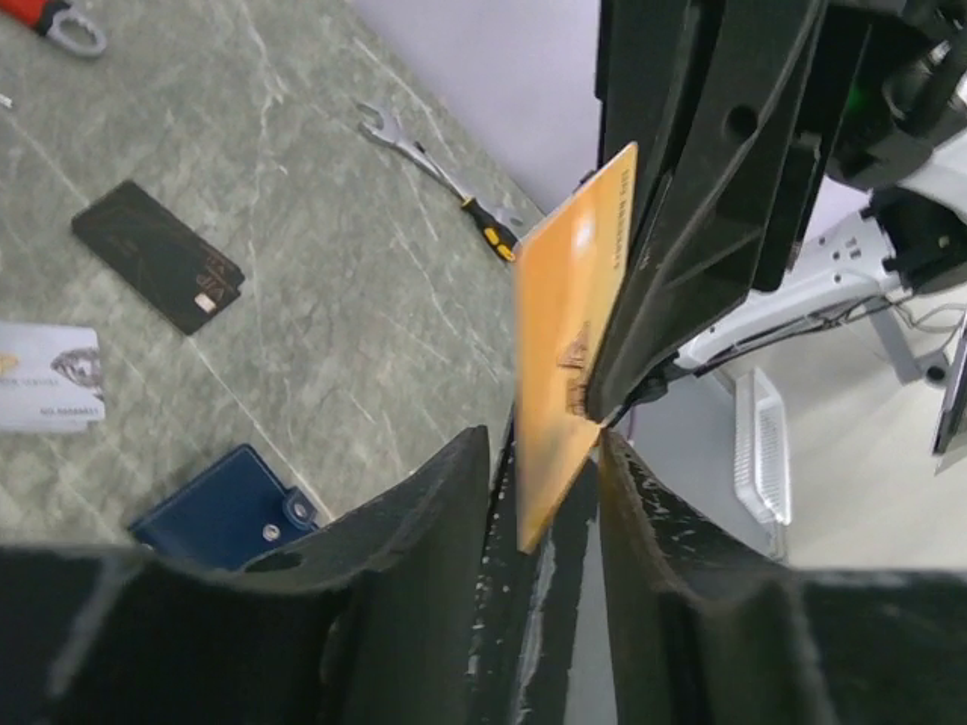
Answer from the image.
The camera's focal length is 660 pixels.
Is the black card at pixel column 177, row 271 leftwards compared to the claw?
Yes.
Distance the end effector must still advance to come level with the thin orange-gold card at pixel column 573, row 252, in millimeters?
13 millimeters.
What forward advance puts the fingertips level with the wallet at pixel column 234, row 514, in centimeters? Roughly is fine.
9 centimeters.
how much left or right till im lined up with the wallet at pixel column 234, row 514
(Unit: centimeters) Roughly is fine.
Left by 19 centimeters.
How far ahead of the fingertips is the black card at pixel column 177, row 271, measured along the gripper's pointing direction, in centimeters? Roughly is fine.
23 centimeters.
